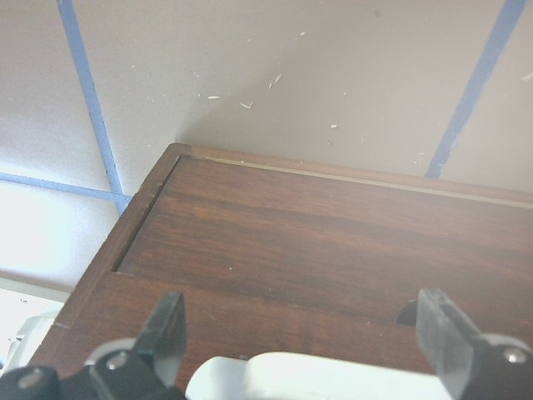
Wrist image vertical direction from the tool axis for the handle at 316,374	Down.
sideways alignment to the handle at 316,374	0.005 m right.
